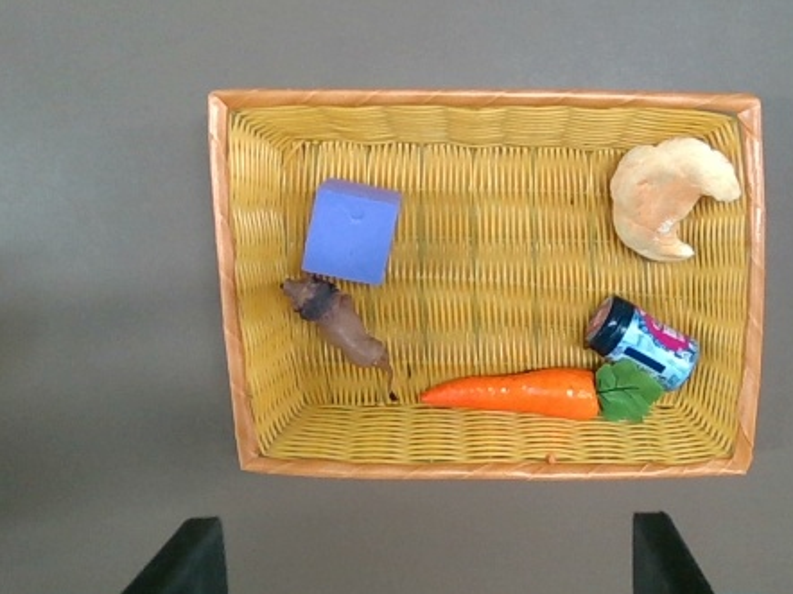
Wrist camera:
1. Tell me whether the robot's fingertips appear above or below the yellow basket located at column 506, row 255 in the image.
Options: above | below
below
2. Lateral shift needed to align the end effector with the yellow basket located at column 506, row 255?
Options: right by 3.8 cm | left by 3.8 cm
right by 3.8 cm
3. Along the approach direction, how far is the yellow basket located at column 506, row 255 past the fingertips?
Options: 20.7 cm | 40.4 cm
40.4 cm
